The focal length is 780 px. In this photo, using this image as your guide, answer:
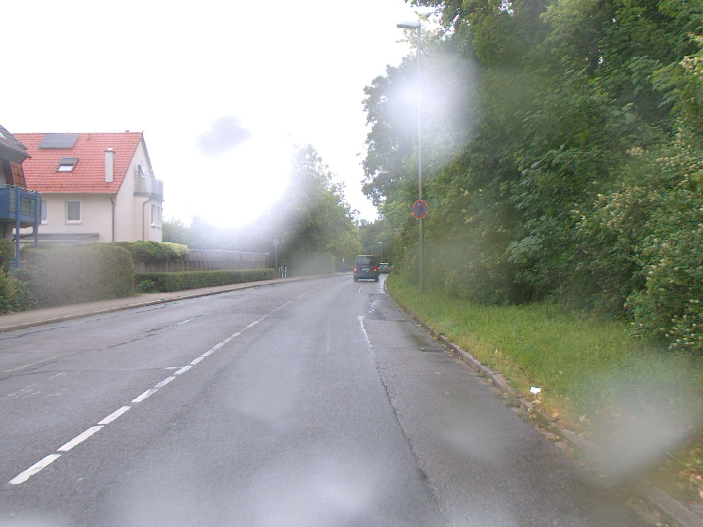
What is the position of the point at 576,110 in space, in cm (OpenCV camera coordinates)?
(402, -261, 1390)

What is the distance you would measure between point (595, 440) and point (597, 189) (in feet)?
25.4

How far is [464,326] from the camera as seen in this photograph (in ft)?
47.9

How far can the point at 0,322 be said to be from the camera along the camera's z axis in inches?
774

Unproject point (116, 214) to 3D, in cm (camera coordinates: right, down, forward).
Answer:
(-1465, -291, 4861)

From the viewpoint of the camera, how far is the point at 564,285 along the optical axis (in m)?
17.3

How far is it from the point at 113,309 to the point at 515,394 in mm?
18203

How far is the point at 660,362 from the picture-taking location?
863 cm

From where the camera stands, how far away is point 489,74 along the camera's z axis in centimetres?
2011

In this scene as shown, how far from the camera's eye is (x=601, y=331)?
11.1 m

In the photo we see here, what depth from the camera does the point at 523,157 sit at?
16936 mm

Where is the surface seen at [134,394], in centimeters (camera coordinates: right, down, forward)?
(-239, 137, 863)

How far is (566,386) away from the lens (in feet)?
26.7

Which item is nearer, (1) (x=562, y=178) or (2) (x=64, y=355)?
(2) (x=64, y=355)

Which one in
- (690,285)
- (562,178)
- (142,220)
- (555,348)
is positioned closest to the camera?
(690,285)

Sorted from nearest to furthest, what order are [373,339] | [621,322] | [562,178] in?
[621,322] < [373,339] < [562,178]

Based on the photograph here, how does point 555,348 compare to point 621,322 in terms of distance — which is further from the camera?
point 621,322

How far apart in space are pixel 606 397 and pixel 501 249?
10.9 m

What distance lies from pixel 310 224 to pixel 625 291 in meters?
63.1

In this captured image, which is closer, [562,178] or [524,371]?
[524,371]

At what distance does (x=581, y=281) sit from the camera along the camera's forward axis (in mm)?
14060

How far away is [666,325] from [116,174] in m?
44.5

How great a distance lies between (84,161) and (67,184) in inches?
121
